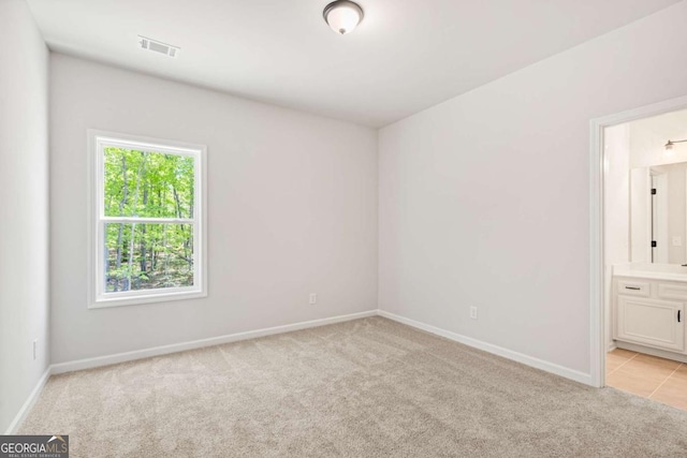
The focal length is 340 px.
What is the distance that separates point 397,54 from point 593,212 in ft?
6.82

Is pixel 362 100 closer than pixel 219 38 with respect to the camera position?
No

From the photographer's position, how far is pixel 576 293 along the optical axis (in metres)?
2.85

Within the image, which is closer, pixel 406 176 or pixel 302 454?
pixel 302 454

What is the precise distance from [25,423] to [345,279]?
3355 millimetres

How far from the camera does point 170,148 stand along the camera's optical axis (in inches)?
140

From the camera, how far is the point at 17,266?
86.2 inches

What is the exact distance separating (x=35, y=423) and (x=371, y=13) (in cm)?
353

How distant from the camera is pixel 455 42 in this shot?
2803 mm

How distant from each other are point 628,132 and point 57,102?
579cm

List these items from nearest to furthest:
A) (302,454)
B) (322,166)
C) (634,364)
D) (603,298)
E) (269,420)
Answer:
1. (302,454)
2. (269,420)
3. (603,298)
4. (634,364)
5. (322,166)

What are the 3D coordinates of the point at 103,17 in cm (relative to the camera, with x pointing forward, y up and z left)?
(251, 154, 175)

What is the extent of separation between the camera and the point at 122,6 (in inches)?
94.2

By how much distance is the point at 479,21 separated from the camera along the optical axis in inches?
99.7

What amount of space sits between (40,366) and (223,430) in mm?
1706

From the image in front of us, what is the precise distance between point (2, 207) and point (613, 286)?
5241 millimetres

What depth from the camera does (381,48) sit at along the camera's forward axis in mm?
2912

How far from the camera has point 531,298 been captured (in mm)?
3160

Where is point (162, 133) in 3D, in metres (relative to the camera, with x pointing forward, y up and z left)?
(3.48, 0.97, 1.83)

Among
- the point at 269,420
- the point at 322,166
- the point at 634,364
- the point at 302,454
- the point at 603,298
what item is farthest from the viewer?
the point at 322,166

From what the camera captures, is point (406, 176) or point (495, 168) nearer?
point (495, 168)

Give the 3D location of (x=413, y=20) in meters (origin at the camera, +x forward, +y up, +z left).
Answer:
(2.53, 1.53, -0.52)

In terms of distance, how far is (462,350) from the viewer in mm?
3547
